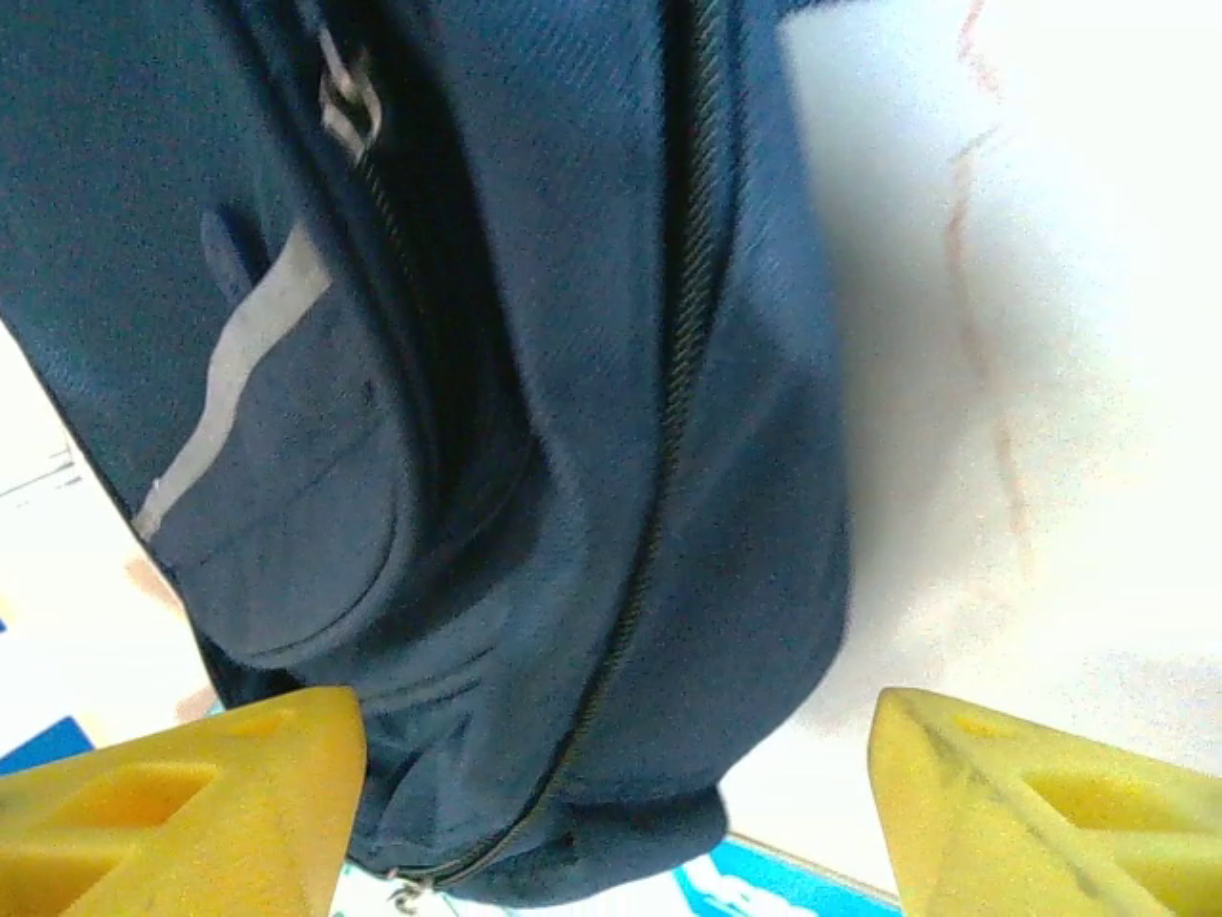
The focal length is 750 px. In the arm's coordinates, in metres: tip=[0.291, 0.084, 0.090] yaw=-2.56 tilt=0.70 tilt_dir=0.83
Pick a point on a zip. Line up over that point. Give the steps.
Zip: at (694, 142)
Spot straight below the gripper: (873, 455)
Error right in the image ~ -0.008 m
Error up in the image ~ 0.065 m
Image right, in the arm's axes = (cos(yaw), sin(yaw)) = (cos(-2.56), sin(-2.56)) = (-0.836, -0.549)
Image up, in the arm's axes = (-sin(yaw), cos(yaw)) = (0.549, -0.836)
Move = error right * image right + error up * image up = -0.008 * (-0.836, -0.549) + 0.065 * (0.549, -0.836) = (0.042, -0.050) m
Target = tip + move = (0.291, 0.084) + (0.042, -0.050) = (0.333, 0.034) m
Distance to move = sqrt(0.042**2 + (-0.050)**2) = 0.065 m
Already lined up (within 0.02 m)? 0.065 >= 0.02, so no
